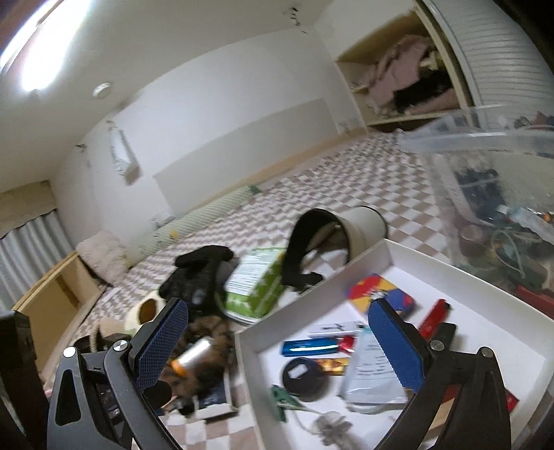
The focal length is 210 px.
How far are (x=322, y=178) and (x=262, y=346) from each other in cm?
74.5

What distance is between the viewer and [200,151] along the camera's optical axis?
108.5 centimetres

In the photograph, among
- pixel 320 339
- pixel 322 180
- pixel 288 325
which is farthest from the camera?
pixel 322 180

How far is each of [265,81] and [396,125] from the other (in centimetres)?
82.3

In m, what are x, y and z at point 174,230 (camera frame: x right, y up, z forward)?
(-0.580, 0.045, 1.091)

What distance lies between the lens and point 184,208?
1.171m

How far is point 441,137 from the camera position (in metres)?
0.127

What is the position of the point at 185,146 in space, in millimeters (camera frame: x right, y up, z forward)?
(-532, 521, 1054)

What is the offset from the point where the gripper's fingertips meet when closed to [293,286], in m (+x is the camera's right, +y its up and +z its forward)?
(0.024, -0.050, 0.249)

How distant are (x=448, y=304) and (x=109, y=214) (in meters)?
1.570

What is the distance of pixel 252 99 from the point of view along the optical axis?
3.432 feet

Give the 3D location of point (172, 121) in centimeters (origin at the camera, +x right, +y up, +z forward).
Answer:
(-60.7, 66.9, 98.3)

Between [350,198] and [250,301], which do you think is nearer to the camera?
[250,301]

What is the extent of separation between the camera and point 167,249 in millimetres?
1030

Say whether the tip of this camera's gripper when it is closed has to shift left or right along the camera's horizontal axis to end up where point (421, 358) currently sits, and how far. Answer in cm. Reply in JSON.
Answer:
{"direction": "right", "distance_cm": 5.1}

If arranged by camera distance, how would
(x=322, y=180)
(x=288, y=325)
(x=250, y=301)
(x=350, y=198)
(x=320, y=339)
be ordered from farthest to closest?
(x=322, y=180)
(x=350, y=198)
(x=250, y=301)
(x=288, y=325)
(x=320, y=339)

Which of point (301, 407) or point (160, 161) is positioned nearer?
point (301, 407)

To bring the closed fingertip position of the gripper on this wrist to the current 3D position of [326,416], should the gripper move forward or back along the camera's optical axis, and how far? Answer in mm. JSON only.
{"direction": "forward", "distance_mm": 20}

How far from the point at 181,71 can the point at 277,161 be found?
2.787 ft

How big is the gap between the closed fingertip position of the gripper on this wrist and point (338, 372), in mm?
144

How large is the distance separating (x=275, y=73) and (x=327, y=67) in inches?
14.47

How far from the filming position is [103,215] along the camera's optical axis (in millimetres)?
1037

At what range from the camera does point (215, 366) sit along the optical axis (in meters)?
0.249

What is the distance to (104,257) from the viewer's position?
88.7 cm

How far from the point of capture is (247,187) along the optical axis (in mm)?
1143

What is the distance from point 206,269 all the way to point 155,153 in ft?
3.295

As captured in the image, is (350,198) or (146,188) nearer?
(350,198)
